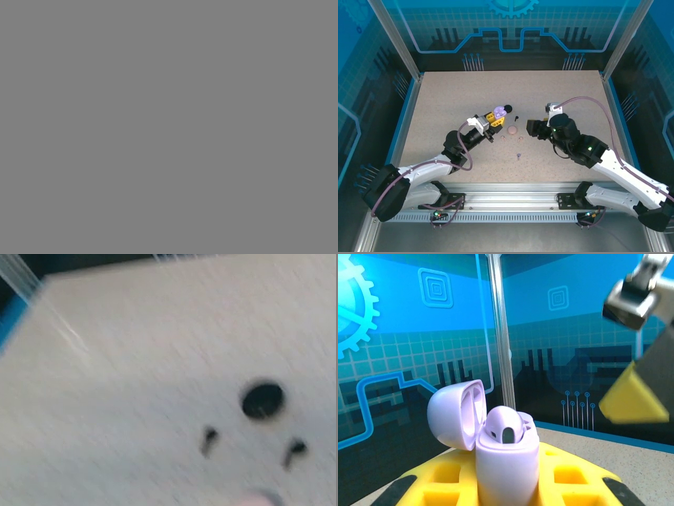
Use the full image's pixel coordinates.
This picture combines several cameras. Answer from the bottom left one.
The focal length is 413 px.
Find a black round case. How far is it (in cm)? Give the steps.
Position in the image: (262, 399)
Edges: (240, 400), (284, 400)
Span in the image = 284 - 240 = 44 px
Physical span ≈ 4.9 cm
Distance = focal length * physical span / span in the image = 413 * 4.9 / 44 = 46.0 cm
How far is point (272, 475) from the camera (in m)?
0.414
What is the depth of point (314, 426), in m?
0.426
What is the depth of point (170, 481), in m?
0.455
